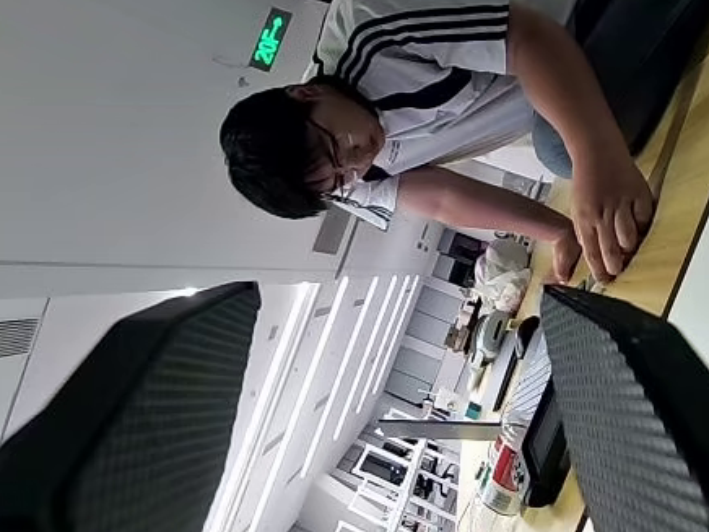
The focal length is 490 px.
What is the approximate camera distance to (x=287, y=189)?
31.82 inches

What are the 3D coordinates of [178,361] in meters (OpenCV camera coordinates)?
(-0.024, 0.013, 0.071)

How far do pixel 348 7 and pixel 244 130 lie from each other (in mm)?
260

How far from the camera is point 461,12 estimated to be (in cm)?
74.3

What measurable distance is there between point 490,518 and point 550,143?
1.879ft

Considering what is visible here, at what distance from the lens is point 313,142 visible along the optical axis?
31.49 inches

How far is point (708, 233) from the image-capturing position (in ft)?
1.239

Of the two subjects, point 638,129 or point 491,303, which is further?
point 491,303

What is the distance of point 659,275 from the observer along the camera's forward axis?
0.458 metres

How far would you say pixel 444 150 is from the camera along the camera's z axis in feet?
3.199

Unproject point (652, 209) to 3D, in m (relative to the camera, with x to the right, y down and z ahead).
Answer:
(0.357, -0.068, 0.556)

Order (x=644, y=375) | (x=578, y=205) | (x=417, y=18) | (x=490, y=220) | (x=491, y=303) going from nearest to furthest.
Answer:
(x=644, y=375) < (x=578, y=205) < (x=417, y=18) < (x=490, y=220) < (x=491, y=303)

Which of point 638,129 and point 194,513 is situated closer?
point 194,513

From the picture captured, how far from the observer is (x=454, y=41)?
0.762 m

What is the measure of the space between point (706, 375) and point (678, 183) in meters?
0.549

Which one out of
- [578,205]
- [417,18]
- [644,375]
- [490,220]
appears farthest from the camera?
[490,220]

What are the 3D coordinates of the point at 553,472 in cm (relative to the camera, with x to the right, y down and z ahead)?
(21.9, 22.7, 51.9)

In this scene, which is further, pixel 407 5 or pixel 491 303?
pixel 491 303

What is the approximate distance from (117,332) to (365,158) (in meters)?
0.813

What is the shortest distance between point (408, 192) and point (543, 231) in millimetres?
285

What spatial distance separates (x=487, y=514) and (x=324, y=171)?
56.8cm

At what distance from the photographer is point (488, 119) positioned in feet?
3.011

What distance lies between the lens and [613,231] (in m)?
0.577
